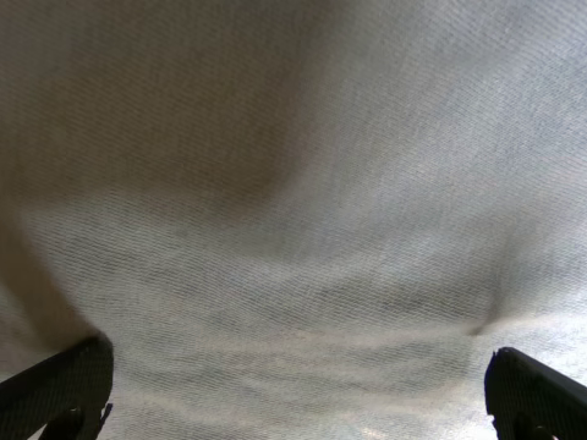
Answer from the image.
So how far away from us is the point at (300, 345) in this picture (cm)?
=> Close to 10.2 cm.
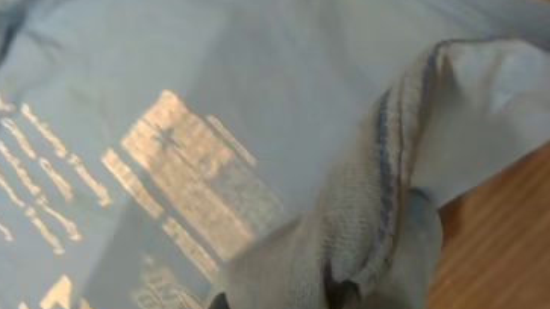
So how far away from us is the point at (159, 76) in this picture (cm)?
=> Close to 25.7 cm.
